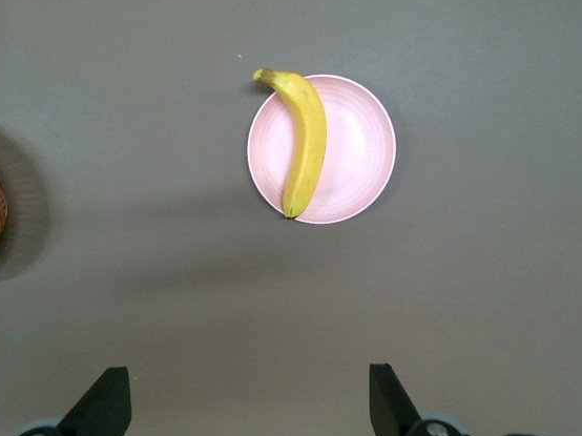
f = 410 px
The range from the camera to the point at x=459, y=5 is 52.4 cm.
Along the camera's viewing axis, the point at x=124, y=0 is 53.8 cm out.
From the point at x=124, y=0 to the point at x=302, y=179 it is 33.9 cm.
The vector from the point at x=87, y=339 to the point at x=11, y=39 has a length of 46.2 cm.
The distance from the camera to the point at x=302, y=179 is 53.7 cm.
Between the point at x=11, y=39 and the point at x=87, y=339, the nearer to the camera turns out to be the point at x=11, y=39.
